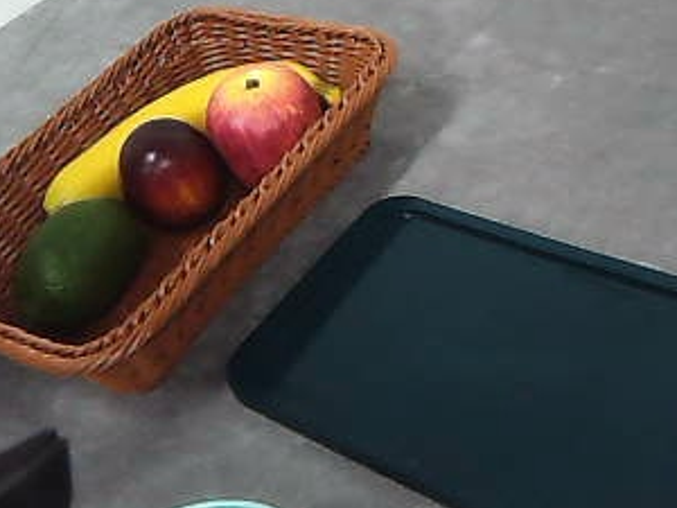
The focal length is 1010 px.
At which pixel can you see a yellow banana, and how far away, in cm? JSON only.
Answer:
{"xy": [111, 143], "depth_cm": 64.3}

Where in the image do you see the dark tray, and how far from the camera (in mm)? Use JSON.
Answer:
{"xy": [526, 389], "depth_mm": 487}

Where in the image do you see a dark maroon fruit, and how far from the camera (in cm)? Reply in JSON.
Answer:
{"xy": [172, 172], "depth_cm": 59.6}

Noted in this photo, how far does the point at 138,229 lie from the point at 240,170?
68 mm

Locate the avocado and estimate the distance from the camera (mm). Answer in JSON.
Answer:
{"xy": [80, 260], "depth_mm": 574}

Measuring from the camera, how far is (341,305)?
560mm

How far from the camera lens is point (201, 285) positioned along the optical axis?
535 millimetres

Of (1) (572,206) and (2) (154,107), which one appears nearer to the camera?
(1) (572,206)

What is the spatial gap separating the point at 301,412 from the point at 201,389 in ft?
0.21

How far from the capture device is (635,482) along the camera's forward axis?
1.431 ft

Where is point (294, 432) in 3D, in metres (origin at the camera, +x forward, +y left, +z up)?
(0.511, 0.021, -0.088)

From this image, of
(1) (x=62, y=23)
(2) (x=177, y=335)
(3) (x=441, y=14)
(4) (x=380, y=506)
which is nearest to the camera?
(4) (x=380, y=506)

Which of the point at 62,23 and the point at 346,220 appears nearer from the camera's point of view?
the point at 346,220

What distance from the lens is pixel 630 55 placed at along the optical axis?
2.177 ft

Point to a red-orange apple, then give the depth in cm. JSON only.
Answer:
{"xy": [269, 118], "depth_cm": 59.4}

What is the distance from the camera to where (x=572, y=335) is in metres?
0.50

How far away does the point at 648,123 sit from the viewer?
60.9cm

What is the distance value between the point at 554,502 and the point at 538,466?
0.02 m

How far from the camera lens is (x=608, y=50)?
0.67 meters

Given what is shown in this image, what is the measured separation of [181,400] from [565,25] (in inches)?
14.81

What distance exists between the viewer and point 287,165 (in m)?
0.57

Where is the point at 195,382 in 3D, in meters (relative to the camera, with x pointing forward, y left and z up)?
(0.553, 0.075, -0.068)
